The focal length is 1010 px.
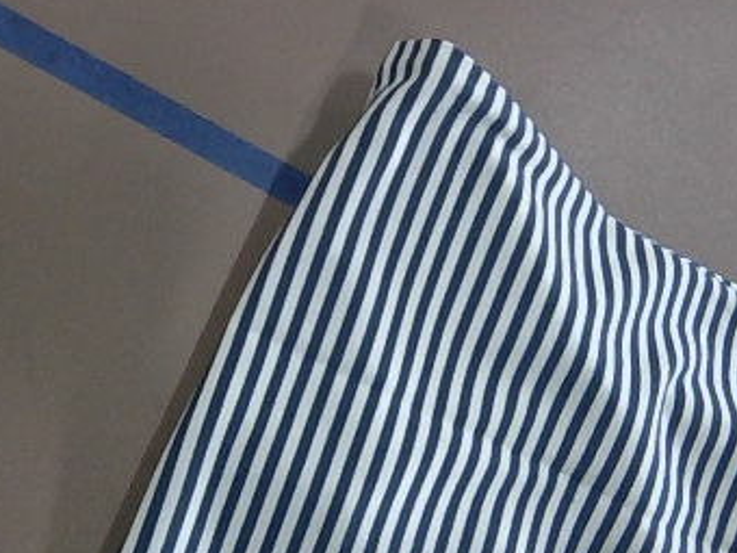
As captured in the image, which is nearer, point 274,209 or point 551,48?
point 274,209

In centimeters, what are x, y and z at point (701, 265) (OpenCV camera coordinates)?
(9.2, -0.3, 28.9)

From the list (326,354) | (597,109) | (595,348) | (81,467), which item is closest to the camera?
(81,467)

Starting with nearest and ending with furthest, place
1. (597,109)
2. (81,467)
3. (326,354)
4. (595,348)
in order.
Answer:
1. (81,467)
2. (326,354)
3. (595,348)
4. (597,109)

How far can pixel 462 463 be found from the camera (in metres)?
0.253

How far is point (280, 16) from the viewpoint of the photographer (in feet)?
0.837

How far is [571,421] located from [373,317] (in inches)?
2.36

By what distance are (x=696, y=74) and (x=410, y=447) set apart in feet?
0.463

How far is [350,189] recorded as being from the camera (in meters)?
0.249

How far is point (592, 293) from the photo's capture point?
0.879ft

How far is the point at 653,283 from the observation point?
280 mm

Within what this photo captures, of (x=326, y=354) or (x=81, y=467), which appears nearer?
(x=81, y=467)

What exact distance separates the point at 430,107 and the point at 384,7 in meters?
0.032

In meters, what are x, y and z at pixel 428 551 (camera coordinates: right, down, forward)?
(0.014, 0.066, 0.245)

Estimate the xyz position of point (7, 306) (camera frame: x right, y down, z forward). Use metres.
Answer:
(-0.080, 0.007, 0.220)

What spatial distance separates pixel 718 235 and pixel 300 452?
0.458 feet

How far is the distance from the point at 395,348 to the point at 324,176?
4.6cm

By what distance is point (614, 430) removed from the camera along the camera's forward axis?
265 mm

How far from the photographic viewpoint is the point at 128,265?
23.1cm

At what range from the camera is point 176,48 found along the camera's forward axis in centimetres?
24.4

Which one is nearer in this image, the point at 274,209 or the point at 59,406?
the point at 59,406

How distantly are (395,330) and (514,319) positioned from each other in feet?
0.105

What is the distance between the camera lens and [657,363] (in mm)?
274
